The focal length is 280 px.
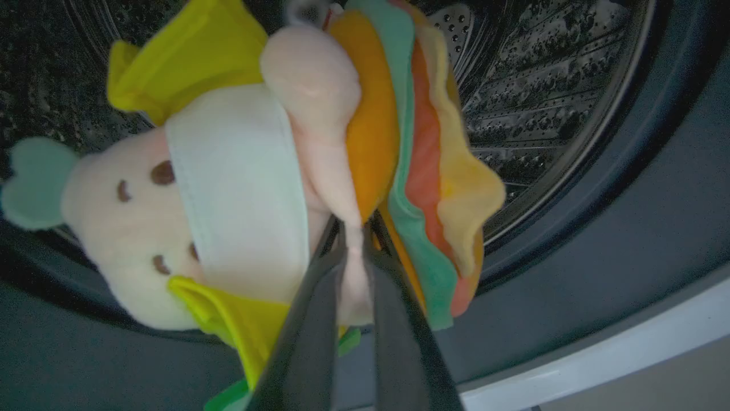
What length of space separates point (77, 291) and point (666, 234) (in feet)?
0.953

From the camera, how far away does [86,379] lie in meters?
0.125

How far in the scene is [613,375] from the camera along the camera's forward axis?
0.652 ft

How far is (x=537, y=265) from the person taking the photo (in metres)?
0.183

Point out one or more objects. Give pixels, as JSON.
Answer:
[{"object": "plush laundry", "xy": [239, 188]}]

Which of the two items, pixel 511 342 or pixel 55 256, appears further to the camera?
pixel 511 342

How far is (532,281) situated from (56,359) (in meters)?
0.262

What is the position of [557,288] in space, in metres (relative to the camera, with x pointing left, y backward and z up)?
(-0.124, -0.169, -0.057)

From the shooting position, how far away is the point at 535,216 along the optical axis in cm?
19.5

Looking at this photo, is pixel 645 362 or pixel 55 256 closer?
pixel 55 256

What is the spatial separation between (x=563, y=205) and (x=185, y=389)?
25.9cm

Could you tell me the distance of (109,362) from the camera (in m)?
0.139

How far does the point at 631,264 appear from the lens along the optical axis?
0.439ft

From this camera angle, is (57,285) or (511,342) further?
(511,342)

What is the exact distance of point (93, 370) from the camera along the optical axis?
13.0 cm

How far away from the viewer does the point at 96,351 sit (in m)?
0.135

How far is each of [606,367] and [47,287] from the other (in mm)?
350

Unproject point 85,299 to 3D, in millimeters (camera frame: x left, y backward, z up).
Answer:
(147, -144, -55)
